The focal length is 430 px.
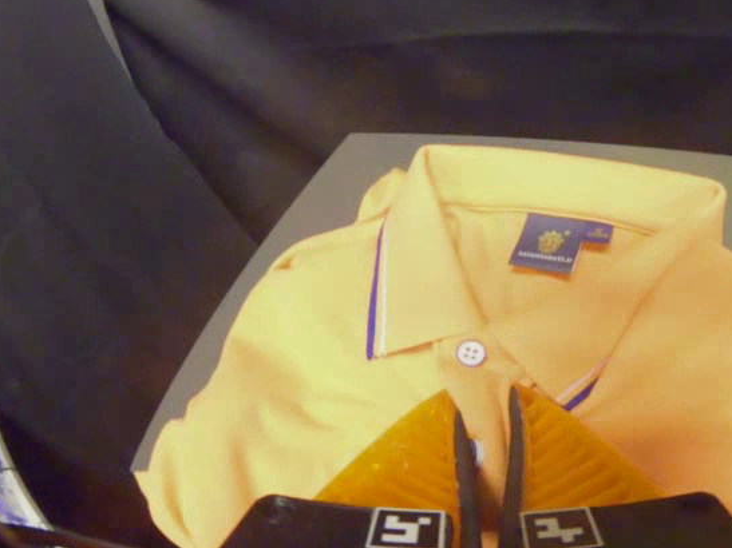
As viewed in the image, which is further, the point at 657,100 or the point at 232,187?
the point at 232,187

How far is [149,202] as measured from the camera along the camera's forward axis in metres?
0.831

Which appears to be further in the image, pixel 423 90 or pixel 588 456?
pixel 423 90

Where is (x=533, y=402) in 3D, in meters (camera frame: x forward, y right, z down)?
(0.121, 0.048, 0.047)

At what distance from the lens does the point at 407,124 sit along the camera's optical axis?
0.626m

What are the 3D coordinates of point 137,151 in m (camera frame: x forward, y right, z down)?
(0.772, -0.501, -0.257)

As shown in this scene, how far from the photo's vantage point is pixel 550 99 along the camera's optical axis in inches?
19.36

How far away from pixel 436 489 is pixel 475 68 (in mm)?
561

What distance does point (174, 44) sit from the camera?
2.091 feet

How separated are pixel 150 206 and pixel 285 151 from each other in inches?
13.47

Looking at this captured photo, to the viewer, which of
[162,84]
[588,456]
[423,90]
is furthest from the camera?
[162,84]

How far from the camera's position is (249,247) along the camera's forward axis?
1049 mm

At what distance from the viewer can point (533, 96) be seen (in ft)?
1.640

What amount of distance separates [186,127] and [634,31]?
2.738 feet

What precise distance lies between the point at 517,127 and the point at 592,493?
1.933 ft

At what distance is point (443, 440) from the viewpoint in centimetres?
11.0

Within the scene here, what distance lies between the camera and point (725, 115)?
0.386 m

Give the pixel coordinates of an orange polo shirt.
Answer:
[699, 365]
